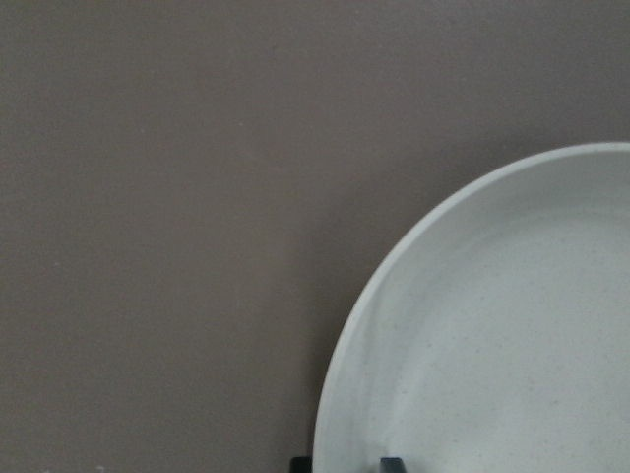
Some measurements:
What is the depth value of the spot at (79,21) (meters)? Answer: 0.169 meters
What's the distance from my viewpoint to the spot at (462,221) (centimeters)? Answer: 15.0 centimeters
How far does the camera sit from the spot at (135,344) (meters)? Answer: 0.160 meters
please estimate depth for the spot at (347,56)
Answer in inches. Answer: 6.8 inches
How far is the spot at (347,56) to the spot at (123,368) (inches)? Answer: 5.5 inches
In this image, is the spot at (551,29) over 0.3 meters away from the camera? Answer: nope
